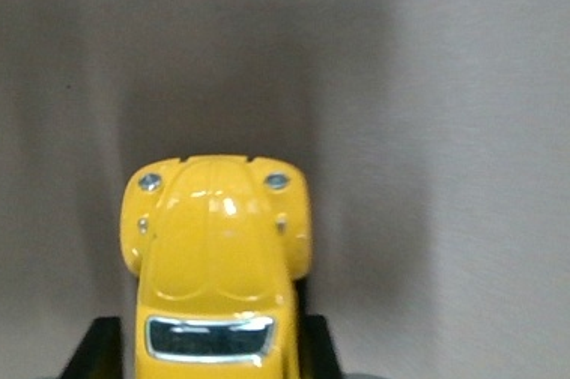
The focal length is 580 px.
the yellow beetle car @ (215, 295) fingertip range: 0.04 m.
